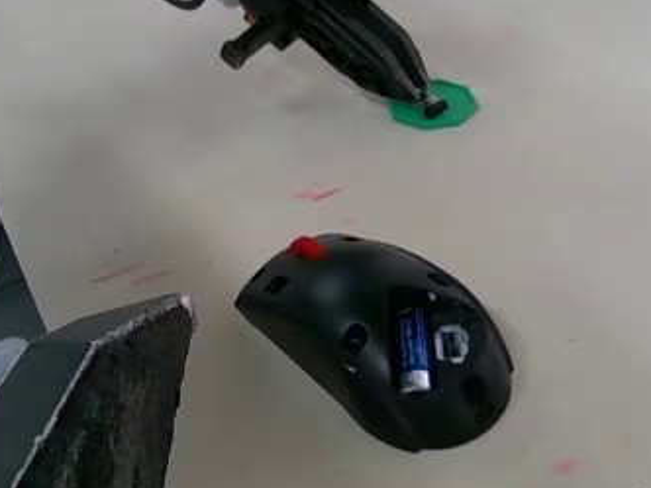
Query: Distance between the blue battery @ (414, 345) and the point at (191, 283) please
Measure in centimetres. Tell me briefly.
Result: Estimated: 11.2 cm.
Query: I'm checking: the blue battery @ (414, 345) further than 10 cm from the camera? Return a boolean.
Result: True
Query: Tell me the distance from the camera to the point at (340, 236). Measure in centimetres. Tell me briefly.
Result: Depth: 30.4 cm.
